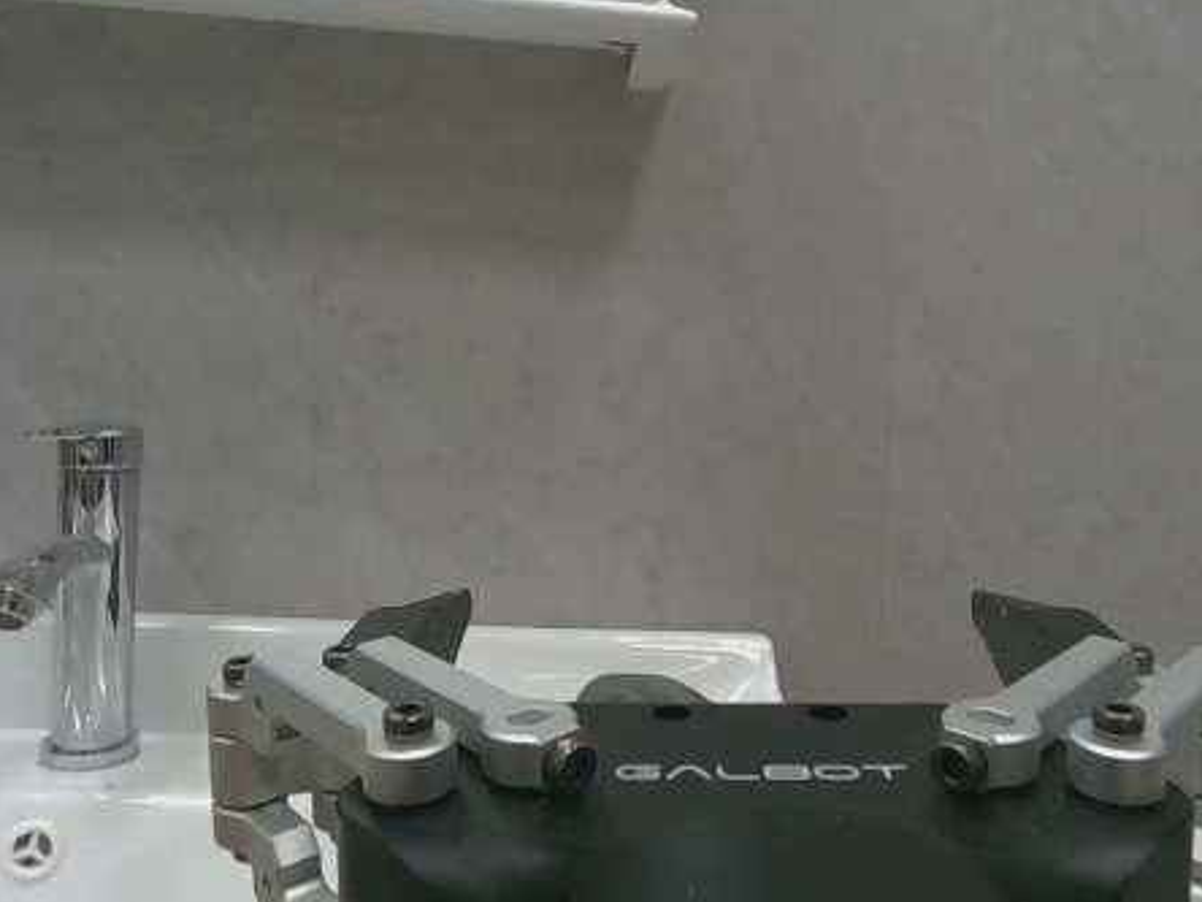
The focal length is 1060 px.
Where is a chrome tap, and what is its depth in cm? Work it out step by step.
Pixel: (79, 575)
Edge pixels: (52, 765), (58, 429)
Span in the image = √((58 - 52)² + (765 - 429)²) = 336 px
Actual span ≈ 19.0 cm
Depth = focal length · actual span / span in the image = 1060 · 19.0 / 336 = 59.9 cm
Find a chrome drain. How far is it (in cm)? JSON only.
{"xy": [31, 854], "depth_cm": 53.4}
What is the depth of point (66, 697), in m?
0.585
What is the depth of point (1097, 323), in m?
0.743
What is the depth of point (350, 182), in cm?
68.7
